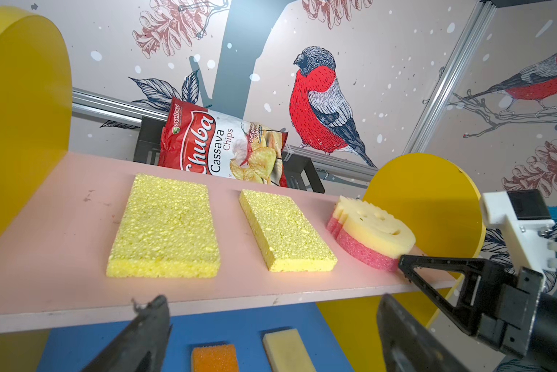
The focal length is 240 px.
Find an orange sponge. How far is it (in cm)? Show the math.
Location: (214, 361)
Edges: (192, 366), (238, 366)
Apparent size = 238 - 192 = 46 px
Real size: about 6.9 cm
Distance from the camera = focal length * real size / apparent size = 240 * 6.9 / 46 = 36.0 cm
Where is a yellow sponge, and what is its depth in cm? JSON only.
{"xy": [165, 244], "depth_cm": 18.7}
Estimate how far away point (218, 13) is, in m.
0.51
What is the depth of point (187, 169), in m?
0.45
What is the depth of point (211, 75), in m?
0.55
